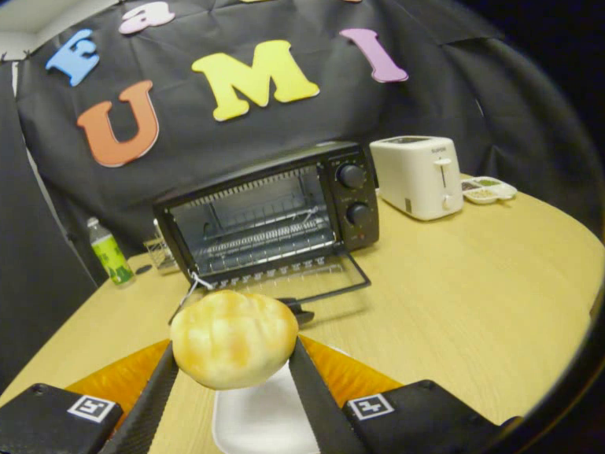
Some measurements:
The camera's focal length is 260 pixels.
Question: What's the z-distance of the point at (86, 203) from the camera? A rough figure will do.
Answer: 655 mm

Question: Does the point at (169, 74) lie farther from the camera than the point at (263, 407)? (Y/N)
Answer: Y

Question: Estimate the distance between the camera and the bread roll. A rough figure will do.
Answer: 106 mm

